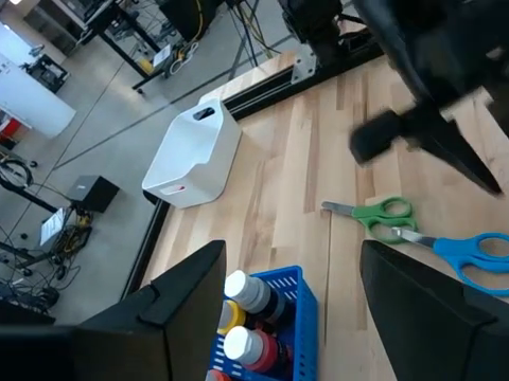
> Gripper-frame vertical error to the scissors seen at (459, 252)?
Down by 10.1 centimetres
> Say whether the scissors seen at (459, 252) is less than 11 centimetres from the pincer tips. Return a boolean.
False
